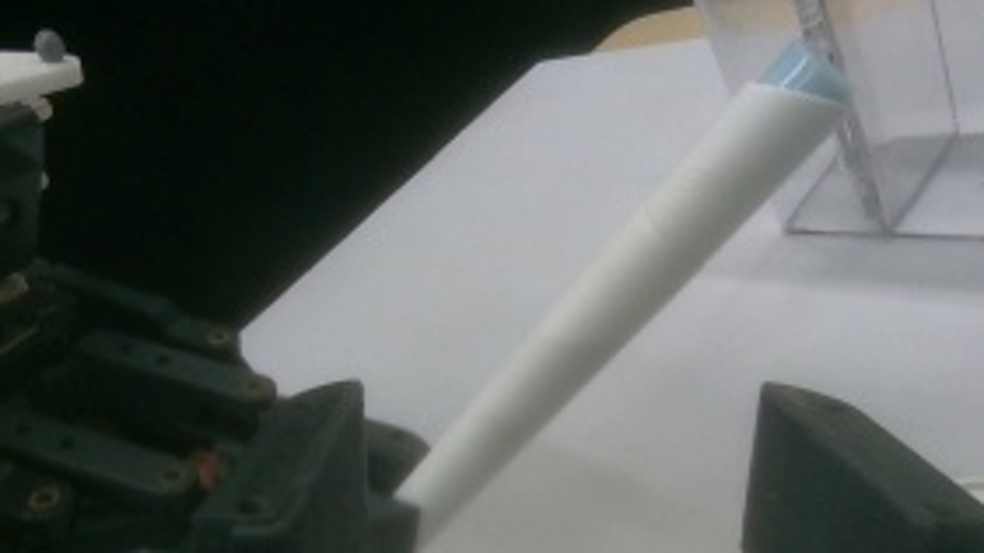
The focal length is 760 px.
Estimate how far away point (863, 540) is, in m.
0.073
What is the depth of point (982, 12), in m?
0.188
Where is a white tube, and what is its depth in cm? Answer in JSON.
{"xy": [775, 120], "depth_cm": 9.4}
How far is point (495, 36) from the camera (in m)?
1.315
